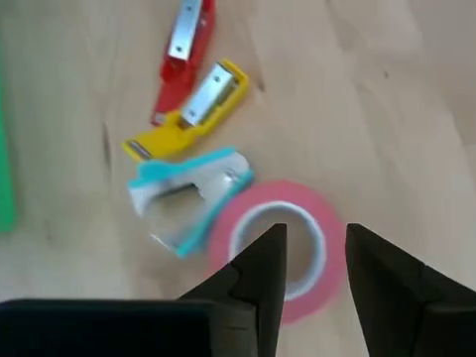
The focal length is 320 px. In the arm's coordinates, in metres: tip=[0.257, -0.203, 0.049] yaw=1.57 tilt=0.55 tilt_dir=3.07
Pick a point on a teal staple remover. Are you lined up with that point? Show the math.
Teal staple remover: at (185, 194)
Going straight down, the gripper lands at: (300, 241)
Error right in the image ≈ -0.061 m
Error up in the image ≈ 0.025 m
Image right, in the arm's axes = (cos(yaw), sin(yaw)) = (cos(1.57), sin(1.57)) = (0.001, 1.000)
Image up, in the arm's axes = (-sin(yaw), cos(yaw)) = (-1.000, 0.001)
Move = error right · image right + error up · image up = -0.061 · (0.001, 1.000) + 0.025 · (-1.000, 0.001) = (-0.025, -0.061) m
Goal = tip + move = (0.257, -0.203) + (-0.025, -0.061) = (0.232, -0.264) m
Length of the move = √((-0.025)² + (-0.061)²) = 0.066 m
Lined up (within 0.02 m)? 0.066 ≥ 0.02, so no
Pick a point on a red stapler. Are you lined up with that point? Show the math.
Red stapler: at (184, 52)
Going straight down, the gripper lands at: (300, 241)
Error right in the image ≈ -0.062 m
Error up in the image ≈ 0.100 m
Image right, in the arm's axes = (cos(yaw), sin(yaw)) = (cos(1.57), sin(1.57)) = (0.001, 1.000)
Image up, in the arm's axes = (-sin(yaw), cos(yaw)) = (-1.000, 0.001)
Move = error right · image right + error up · image up = -0.062 · (0.001, 1.000) + 0.100 · (-1.000, 0.001) = (-0.100, -0.062) m
Goal = tip + move = (0.257, -0.203) + (-0.100, -0.062) = (0.157, -0.265) m
Length of the move = √((-0.100)² + (-0.062)²) = 0.118 m
Lined up (within 0.02 m)? 0.118 ≥ 0.02, so no
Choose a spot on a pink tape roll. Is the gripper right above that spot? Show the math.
Pink tape roll: at (281, 191)
Going straight down, the gripper lands at: (300, 241)
Error right in the image ≈ -0.010 m
Error up in the image ≈ 0.025 m
Image right, in the arm's axes = (cos(yaw), sin(yaw)) = (cos(1.57), sin(1.57)) = (0.001, 1.000)
Image up, in the arm's axes = (-sin(yaw), cos(yaw)) = (-1.000, 0.001)
Move = error right · image right + error up · image up = -0.010 · (0.001, 1.000) + 0.025 · (-1.000, 0.001) = (-0.025, -0.010) m
Goal = tip + move = (0.257, -0.203) + (-0.025, -0.010) = (0.232, -0.213) m
Length of the move = √((-0.025)² + (-0.010)²) = 0.027 m
Lined up (within 0.02 m)? 0.027 ≥ 0.02, so no
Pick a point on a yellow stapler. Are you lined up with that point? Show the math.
Yellow stapler: at (188, 111)
Going straight down, the gripper lands at: (300, 241)
Error right in the image ≈ -0.059 m
Error up in the image ≈ 0.067 m
Image right, in the arm's axes = (cos(yaw), sin(yaw)) = (cos(1.57), sin(1.57)) = (0.001, 1.000)
Image up, in the arm's axes = (-sin(yaw), cos(yaw)) = (-1.000, 0.001)
Move = error right · image right + error up · image up = -0.059 · (0.001, 1.000) + 0.067 · (-1.000, 0.001) = (-0.067, -0.059) m
Goal = tip + move = (0.257, -0.203) + (-0.067, -0.059) = (0.190, -0.262) m
Length of the move = √((-0.067)² + (-0.059)²) = 0.089 m
Lined up (within 0.02 m)? 0.089 ≥ 0.02, so no
